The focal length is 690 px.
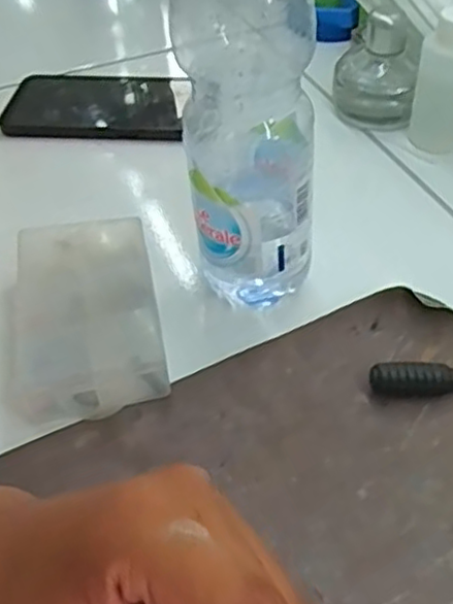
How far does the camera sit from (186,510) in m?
0.195

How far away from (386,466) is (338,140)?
1.035 feet

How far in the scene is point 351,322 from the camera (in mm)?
400

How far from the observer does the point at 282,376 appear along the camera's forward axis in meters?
0.380

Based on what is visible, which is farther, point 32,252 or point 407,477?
point 32,252

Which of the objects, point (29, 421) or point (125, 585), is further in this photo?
point (29, 421)

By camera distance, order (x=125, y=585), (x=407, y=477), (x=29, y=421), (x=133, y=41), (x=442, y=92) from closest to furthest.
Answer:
1. (x=125, y=585)
2. (x=407, y=477)
3. (x=29, y=421)
4. (x=442, y=92)
5. (x=133, y=41)

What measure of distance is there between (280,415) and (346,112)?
299 millimetres

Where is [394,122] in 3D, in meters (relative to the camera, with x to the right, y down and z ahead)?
(0.135, -0.144, 0.538)

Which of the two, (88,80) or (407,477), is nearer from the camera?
(407,477)

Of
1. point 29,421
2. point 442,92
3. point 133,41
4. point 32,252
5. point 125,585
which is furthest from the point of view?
point 133,41

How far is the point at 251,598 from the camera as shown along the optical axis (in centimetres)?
17.5

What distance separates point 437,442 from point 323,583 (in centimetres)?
9.2

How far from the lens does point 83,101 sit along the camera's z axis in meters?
0.602

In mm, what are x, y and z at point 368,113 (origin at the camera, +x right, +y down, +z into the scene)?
(116, -154, 550)

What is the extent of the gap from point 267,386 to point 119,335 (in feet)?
0.273

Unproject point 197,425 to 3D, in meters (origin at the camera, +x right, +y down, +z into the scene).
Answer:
(-0.014, 0.063, 0.364)

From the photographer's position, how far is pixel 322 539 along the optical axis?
32.0cm

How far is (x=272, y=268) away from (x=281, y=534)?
0.139 metres

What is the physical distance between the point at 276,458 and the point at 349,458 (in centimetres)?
3.7

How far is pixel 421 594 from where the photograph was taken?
29.9 cm

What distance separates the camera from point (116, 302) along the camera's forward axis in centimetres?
38.6

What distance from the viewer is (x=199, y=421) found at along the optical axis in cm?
36.5
